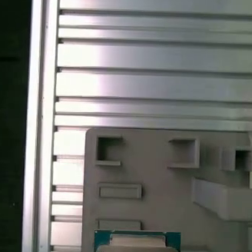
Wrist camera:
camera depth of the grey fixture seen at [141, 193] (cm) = 39
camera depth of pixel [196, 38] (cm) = 42
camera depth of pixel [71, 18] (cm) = 42
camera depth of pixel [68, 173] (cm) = 40
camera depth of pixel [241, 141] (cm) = 40
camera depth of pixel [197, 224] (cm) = 39
